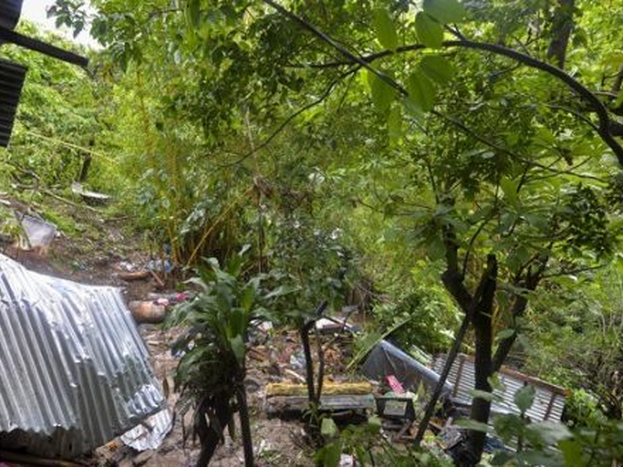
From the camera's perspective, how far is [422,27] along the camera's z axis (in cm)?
80

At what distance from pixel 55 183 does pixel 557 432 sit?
8397 mm

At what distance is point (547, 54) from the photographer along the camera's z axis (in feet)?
7.87

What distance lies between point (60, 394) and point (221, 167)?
5.33ft

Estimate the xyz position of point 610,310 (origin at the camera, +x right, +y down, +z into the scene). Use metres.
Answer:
(3.57, 0.93, 6.35)

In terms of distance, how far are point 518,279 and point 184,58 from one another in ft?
6.92

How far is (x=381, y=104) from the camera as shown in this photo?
0.97 m

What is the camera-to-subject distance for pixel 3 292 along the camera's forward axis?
276 centimetres

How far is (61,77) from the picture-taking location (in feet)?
26.2

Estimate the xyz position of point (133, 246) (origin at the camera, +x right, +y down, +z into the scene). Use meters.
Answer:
(-2.91, 0.22, 7.78)

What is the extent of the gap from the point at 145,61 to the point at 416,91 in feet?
5.47

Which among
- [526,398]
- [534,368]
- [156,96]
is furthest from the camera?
[534,368]

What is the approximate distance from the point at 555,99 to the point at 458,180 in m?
0.50

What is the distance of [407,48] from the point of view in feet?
4.12

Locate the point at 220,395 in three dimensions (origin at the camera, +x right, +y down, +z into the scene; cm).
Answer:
(-50, 88, 262)

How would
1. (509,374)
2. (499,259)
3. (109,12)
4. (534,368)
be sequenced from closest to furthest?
(109,12), (499,259), (509,374), (534,368)

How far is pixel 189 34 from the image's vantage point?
1.82m

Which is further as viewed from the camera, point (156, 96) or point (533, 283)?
point (156, 96)

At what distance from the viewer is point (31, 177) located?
6.65 m

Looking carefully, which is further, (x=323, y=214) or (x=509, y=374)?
(x=509, y=374)

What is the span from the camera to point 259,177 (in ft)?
10.9

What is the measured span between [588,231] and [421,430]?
52.6 inches

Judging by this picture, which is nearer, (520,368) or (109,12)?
(109,12)
